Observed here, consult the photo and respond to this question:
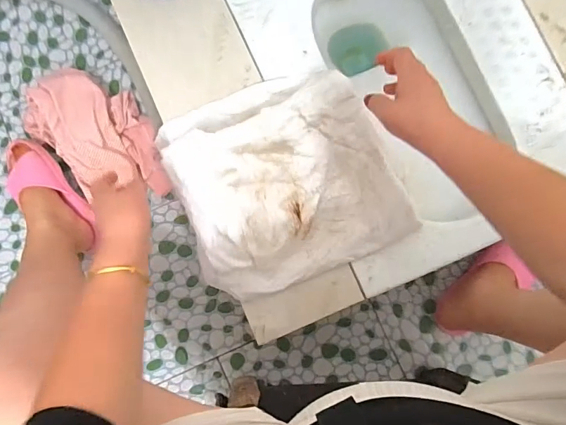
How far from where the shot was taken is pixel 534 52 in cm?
66.3

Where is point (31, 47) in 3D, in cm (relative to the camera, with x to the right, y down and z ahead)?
(-50.1, -32.7, 81.0)

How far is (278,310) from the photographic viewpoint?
62.4 cm

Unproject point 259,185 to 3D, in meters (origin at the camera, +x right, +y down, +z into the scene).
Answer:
(-0.034, -0.036, 0.560)

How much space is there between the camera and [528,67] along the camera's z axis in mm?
666

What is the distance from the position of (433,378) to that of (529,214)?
49.3cm

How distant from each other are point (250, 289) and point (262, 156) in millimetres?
205

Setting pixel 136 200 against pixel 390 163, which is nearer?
pixel 136 200

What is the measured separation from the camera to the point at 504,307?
0.559m

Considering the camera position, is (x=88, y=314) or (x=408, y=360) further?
(x=408, y=360)

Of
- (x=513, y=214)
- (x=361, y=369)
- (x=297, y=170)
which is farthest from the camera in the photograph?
(x=361, y=369)

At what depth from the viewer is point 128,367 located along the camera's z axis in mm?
344

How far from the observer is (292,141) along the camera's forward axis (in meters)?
0.550

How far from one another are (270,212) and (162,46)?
1.180 ft

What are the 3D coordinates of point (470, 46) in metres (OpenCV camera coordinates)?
(0.309, -0.272, 0.682)

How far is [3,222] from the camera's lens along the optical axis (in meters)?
0.768

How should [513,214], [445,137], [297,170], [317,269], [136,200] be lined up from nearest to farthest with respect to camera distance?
[513,214] → [445,137] → [136,200] → [297,170] → [317,269]

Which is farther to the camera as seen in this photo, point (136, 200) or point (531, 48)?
point (531, 48)

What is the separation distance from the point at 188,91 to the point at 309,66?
207 millimetres

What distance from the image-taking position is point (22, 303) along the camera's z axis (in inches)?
18.26

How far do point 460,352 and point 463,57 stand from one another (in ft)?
1.721

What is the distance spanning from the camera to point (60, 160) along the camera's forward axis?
750 millimetres

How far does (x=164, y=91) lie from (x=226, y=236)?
29.2 cm
